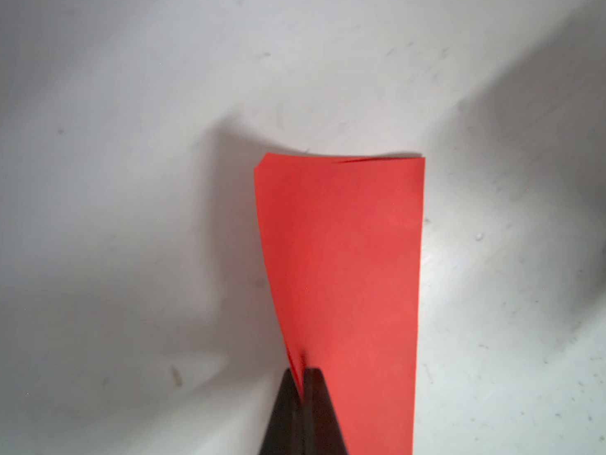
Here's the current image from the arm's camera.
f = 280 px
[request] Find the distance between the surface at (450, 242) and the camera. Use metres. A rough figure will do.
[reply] The surface at (450, 242) sits 0.11m from the camera.
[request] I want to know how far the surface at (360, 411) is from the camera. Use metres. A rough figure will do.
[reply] In this image, the depth of the surface at (360, 411) is roughly 0.11m.
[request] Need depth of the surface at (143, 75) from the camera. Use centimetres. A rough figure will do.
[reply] The surface at (143, 75) has a depth from the camera of 8cm.
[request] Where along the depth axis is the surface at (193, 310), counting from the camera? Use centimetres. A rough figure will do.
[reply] Looking through the camera, the surface at (193, 310) is about 10cm away.
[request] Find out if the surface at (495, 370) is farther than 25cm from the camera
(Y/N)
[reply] N
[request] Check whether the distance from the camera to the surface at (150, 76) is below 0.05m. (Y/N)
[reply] N
